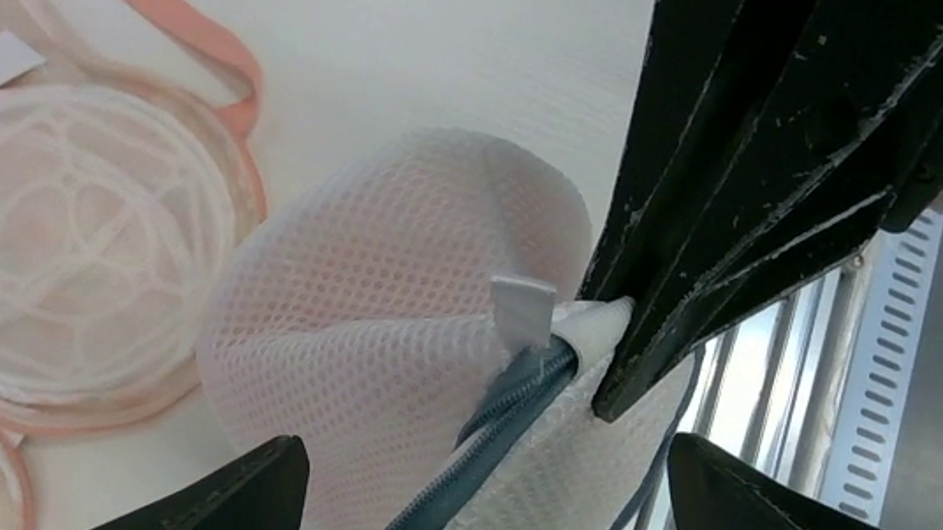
the white label strip @ (x=0, y=57) distance from fingertips (inches): 12.8
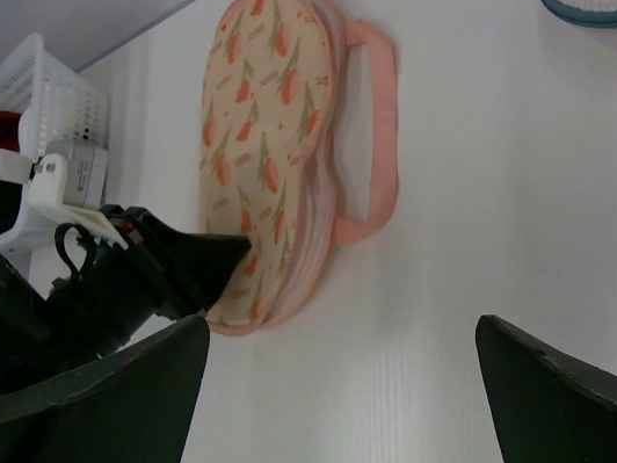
the laundry bag @ (x=281, y=45) distance from fingertips (inches): 12.6
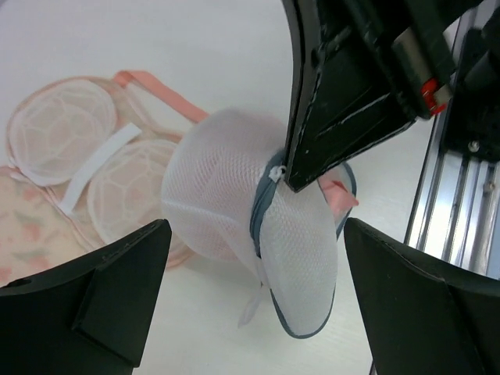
the white label strip @ (x=129, y=132) distance from fingertips (inches): 12.3
